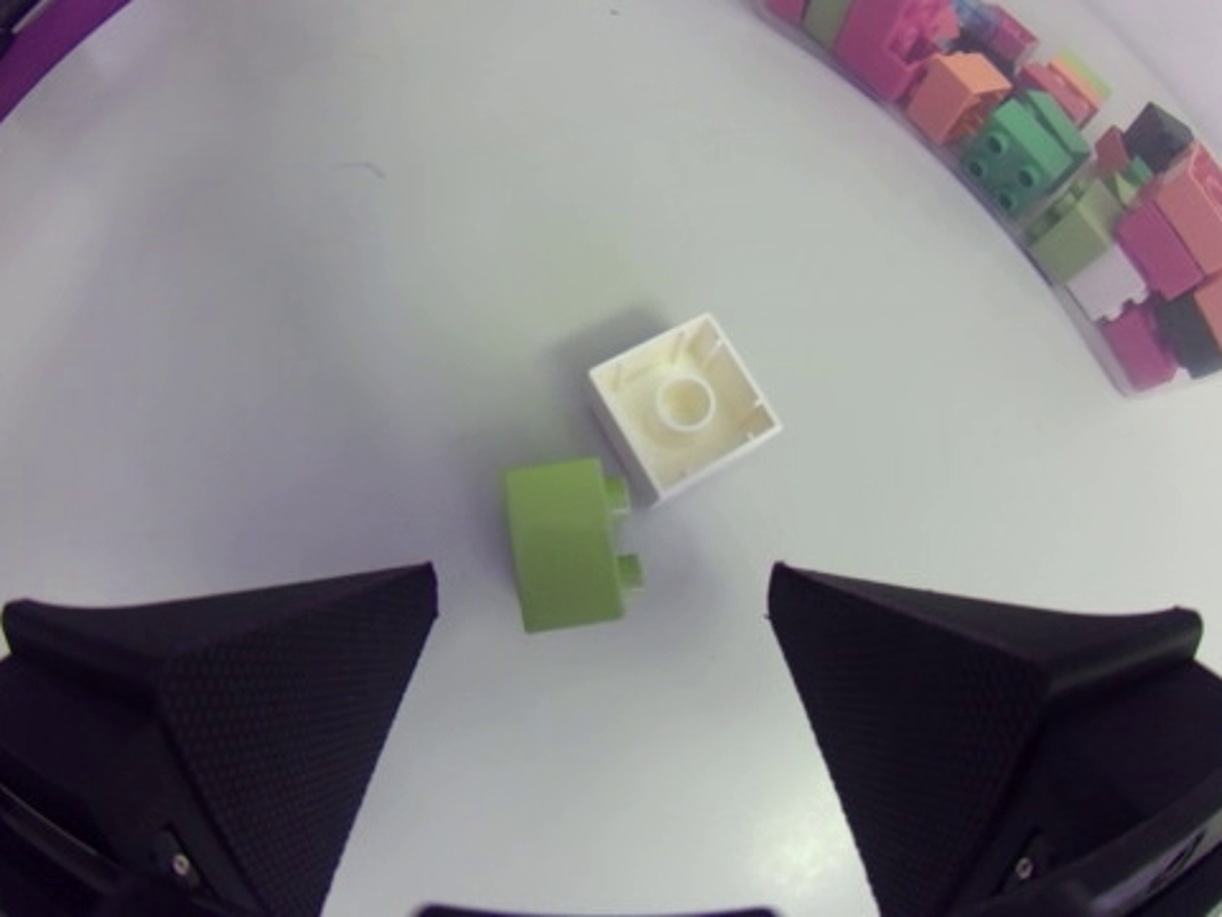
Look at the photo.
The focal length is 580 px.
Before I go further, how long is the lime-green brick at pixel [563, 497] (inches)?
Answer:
1.2 inches
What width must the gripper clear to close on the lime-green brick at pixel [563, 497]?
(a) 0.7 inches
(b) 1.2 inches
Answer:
(a)
